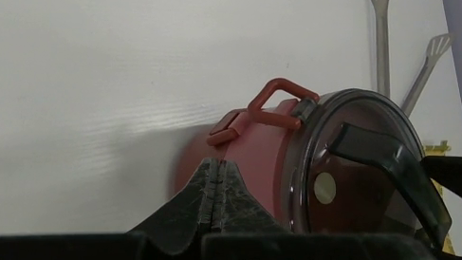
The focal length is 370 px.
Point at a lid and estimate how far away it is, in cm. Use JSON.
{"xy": [341, 183], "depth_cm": 23.8}
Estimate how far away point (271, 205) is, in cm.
21.3
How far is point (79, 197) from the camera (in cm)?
30.5
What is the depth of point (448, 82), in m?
0.696
